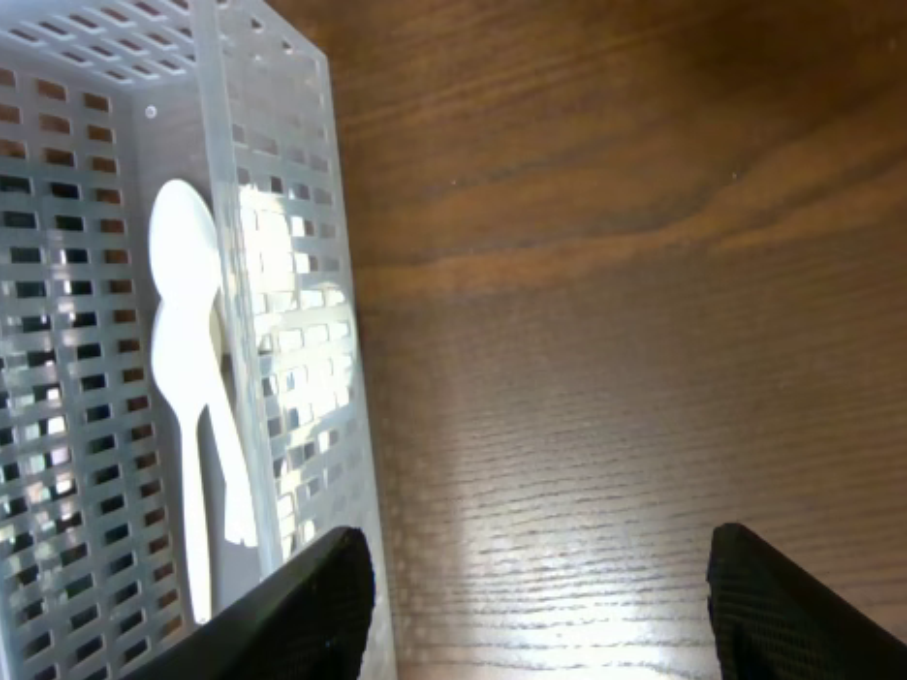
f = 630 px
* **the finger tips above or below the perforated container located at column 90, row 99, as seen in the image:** below
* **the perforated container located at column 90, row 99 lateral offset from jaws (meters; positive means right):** -0.201
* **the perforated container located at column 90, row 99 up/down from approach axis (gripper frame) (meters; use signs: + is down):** -0.056
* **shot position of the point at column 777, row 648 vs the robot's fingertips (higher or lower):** lower
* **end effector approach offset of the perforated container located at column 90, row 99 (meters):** 0.231
